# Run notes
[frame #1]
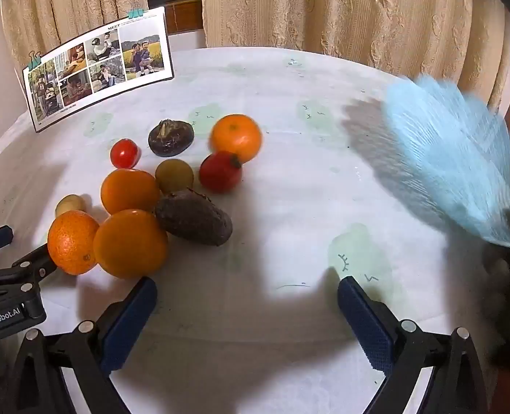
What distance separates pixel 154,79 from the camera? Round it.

It's roughly 31 centimeters from the lens.

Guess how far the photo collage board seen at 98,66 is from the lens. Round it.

Roughly 25 centimeters from the viewpoint.

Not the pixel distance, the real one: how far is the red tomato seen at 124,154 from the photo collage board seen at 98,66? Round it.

I get 28 centimeters.

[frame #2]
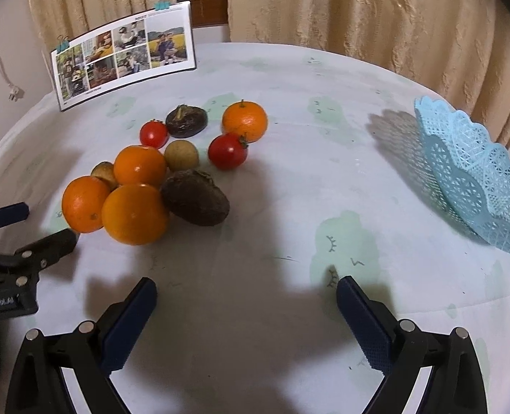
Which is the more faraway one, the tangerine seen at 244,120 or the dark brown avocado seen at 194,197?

The tangerine is further.

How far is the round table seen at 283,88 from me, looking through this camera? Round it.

Depth: 27 centimeters.

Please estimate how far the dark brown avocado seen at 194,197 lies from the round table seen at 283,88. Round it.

About 23 centimeters apart.

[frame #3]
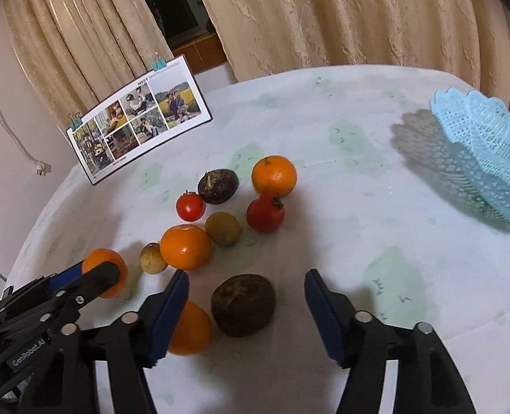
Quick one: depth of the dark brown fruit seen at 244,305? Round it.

The dark brown fruit seen at 244,305 sits about 11 centimeters away.

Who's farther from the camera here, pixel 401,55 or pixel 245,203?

Pixel 401,55 is further.

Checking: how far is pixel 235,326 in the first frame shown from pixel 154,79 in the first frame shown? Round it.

38 centimeters

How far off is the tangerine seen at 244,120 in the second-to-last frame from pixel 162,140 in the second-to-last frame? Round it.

8 centimeters

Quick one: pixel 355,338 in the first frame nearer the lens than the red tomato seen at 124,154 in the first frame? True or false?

true

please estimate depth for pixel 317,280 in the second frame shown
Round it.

I'd estimate 12 centimeters.

